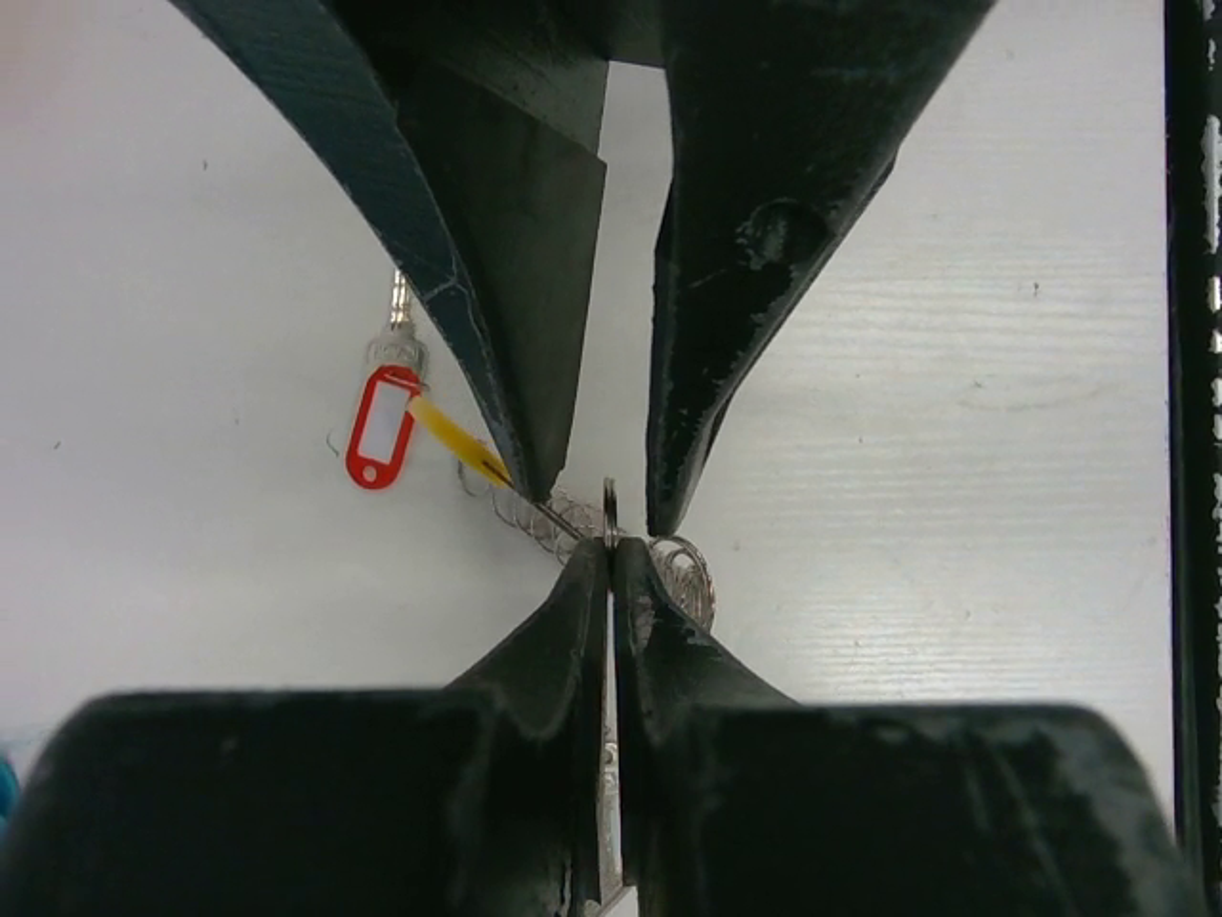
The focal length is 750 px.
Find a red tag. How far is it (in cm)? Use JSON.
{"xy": [384, 425], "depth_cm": 28.6}
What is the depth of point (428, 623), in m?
0.284
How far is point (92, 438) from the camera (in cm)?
29.9
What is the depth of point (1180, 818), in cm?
25.6
